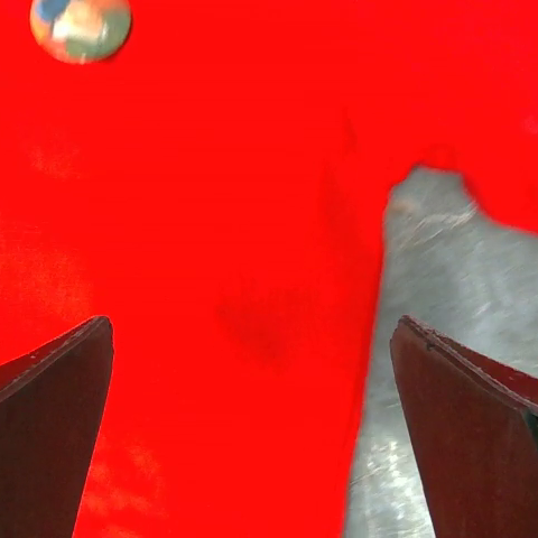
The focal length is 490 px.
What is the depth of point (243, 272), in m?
0.205
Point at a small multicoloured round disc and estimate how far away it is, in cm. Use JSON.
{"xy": [79, 27], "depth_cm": 21.5}
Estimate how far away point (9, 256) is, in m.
0.221
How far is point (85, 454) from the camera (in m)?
0.123
